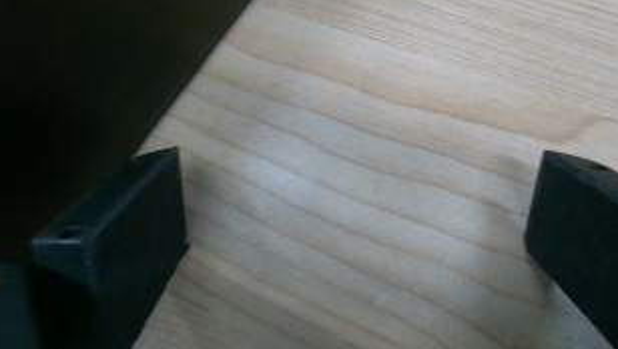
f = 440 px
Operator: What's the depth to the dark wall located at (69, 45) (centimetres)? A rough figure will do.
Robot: Approximately 8 cm.
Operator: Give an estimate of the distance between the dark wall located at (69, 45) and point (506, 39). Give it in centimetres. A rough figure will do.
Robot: Approximately 11 cm.
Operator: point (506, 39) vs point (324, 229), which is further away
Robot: Point (506, 39).
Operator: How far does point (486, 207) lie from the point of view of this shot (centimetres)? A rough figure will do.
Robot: Approximately 11 cm.
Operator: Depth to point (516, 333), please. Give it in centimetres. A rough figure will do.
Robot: Approximately 9 cm.
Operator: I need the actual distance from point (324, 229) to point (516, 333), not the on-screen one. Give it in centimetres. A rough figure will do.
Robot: Approximately 5 cm.
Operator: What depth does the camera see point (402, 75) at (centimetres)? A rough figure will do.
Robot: Approximately 12 cm.
